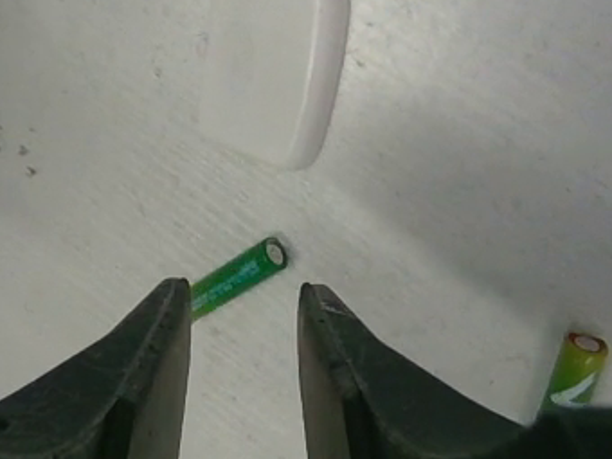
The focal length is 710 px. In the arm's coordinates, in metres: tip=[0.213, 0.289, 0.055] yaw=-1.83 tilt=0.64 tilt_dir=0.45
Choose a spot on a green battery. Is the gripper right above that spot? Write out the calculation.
Green battery: pixel (580, 359)
Where the gripper would land: (329, 210)
Offset right in the image ≈ 0.068 m
Offset up in the image ≈ -0.022 m
Image right, in the arm's axes = (cos(yaw), sin(yaw)) = (cos(-1.83), sin(-1.83)) = (-0.256, -0.967)
Image up, in the arm's axes = (-sin(yaw), cos(yaw)) = (0.967, -0.256)
Move = offset right × image right + offset up × image up = 0.068 × (-0.256, -0.967) + (-0.022) × (0.967, -0.256) = (-0.039, -0.060) m
New position = tip + move = (0.213, 0.289) + (-0.039, -0.060) = (0.174, 0.229) m
Distance to move = √((-0.039)² + (-0.060)²) = 0.072 m
Lined up (within 0.02 m)? 0.072 ≥ 0.02, so no
